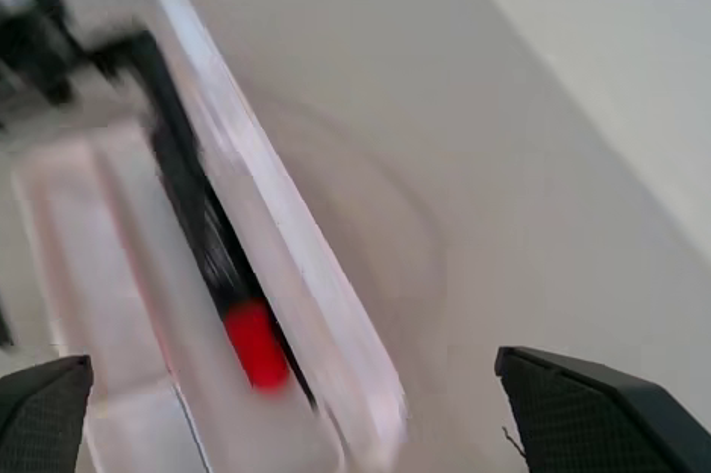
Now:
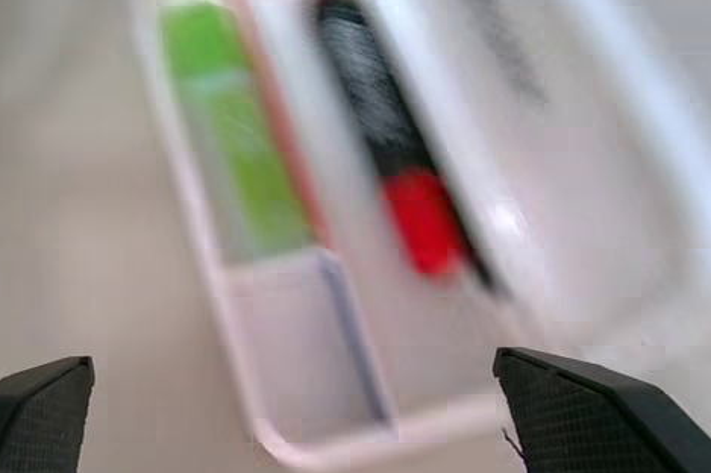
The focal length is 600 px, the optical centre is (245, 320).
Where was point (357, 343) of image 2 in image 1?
[204, 461]
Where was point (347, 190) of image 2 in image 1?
[195, 328]
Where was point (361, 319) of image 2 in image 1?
[207, 439]
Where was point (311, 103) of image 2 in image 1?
[164, 256]
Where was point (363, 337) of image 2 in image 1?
[209, 455]
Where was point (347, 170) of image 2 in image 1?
[195, 311]
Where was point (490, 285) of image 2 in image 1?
[312, 401]
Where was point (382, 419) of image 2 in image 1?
out of view
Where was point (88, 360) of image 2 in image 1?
on the gripper
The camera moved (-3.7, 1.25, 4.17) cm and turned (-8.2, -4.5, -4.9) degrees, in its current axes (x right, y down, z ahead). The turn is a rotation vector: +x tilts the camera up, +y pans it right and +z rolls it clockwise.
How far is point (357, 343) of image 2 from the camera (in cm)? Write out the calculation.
In image 1: (204, 461)
Lens distortion: small
With the camera's turn undone = (204, 461) rotated by (8.2, 4.5, 4.9) degrees = (244, 371)
Shift in x = 244 − 357 = -113 px
Pixels from centre = 244 − 245 = -1 px
Depth = (focal length × move right − pixels from centre × move ahead) ÷ shift = (600 × (-3.7) − (-1) × 4.17) ÷ (-113) = (-2220 − (-4.17)) ÷ (-113) = -2215.83 ÷ (-113) = 19.6 cm
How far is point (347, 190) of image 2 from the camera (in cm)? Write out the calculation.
In image 1: (195, 328)
Lens distortion: small
With the camera's turn undone = (195, 328) rotated by (8.2, 4.5, 4.9) degrees = (245, 240)
Shift in x = 245 − 347 = -102 px
Pixels from centre = 245 − 245 = 0 px
Depth = (focal length × move right − pixels from centre × move ahead) ÷ shift = (600 × (-3.7) − 0 × 4.17) ÷ (-102) = (-2220 − 0) ÷ (-102) = -2220 ÷ (-102) = 21.8 cm
